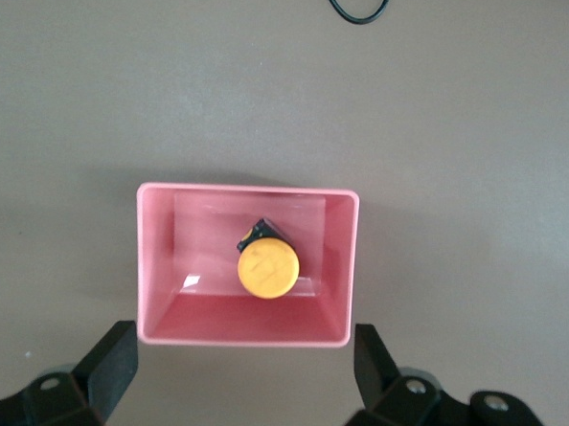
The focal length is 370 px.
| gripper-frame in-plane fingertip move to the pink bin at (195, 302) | Left by 52 mm, down by 42 mm |
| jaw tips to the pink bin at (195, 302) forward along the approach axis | 136 mm |
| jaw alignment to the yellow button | Right by 8 mm, up by 7 mm |
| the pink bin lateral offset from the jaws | Left by 52 mm |
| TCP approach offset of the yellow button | 70 mm |
